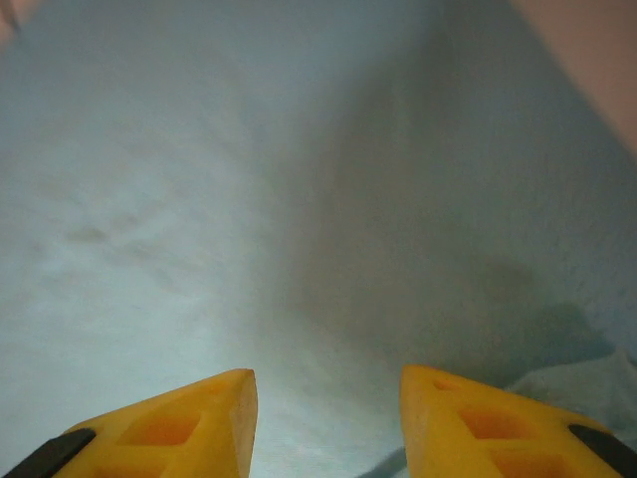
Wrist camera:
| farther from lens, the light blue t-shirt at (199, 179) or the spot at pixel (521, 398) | light blue t-shirt at (199, 179) |
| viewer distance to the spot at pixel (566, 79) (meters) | 0.09 |
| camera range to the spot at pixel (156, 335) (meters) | 0.14 |
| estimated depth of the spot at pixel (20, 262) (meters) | 0.18 |
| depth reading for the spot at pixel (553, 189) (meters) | 0.09 |
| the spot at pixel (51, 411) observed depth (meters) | 0.16 |
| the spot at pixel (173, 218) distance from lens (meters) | 0.14 |
